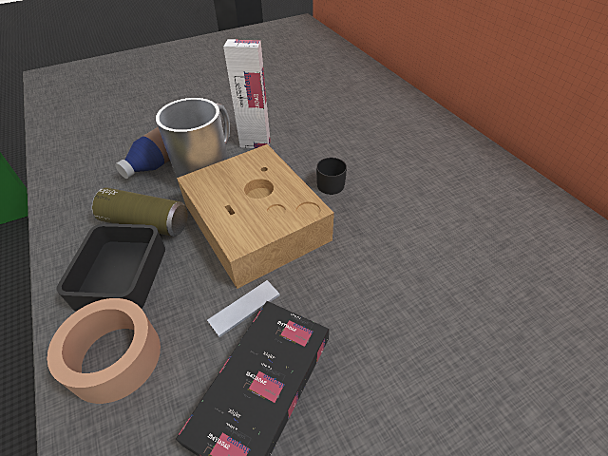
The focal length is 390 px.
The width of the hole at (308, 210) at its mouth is 1.3 in.
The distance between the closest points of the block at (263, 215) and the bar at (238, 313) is 0.5 in.
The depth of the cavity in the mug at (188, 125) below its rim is 4.7 in.
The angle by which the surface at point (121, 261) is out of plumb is 90°.
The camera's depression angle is 48°.
